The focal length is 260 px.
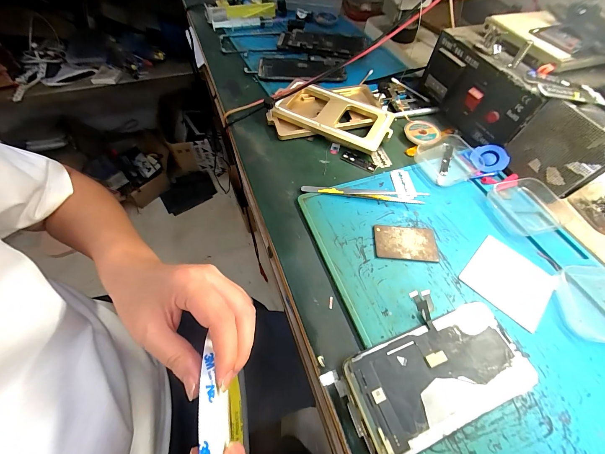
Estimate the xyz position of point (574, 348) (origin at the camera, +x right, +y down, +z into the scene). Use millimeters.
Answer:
(218, 98, 207)

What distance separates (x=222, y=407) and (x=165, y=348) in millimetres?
58

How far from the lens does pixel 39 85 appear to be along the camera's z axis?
2.432ft

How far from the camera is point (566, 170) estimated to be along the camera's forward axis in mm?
265

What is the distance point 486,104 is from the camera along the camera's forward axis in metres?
0.299

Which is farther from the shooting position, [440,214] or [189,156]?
[189,156]

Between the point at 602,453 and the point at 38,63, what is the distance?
4.309 feet

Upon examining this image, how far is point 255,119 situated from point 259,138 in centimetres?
3.7

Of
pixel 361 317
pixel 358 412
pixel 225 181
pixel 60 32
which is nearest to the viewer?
pixel 358 412

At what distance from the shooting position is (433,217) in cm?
27.4

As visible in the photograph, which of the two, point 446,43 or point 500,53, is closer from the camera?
point 500,53

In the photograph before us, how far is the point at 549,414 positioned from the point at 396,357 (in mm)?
111

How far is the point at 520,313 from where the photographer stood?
0.728ft

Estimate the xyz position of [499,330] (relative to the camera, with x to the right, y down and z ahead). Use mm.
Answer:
(163, 85, 213)

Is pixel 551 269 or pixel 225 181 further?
pixel 225 181

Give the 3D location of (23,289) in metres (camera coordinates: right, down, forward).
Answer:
(-0.227, 0.051, 0.210)

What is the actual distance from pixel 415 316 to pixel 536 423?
0.327 feet

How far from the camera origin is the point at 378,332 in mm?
210

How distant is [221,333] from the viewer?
0.588ft

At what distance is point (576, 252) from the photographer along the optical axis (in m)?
0.254

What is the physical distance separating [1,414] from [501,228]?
0.457 meters

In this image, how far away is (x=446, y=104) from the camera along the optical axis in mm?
355

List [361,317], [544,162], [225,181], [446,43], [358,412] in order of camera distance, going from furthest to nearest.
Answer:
[225,181]
[446,43]
[544,162]
[361,317]
[358,412]
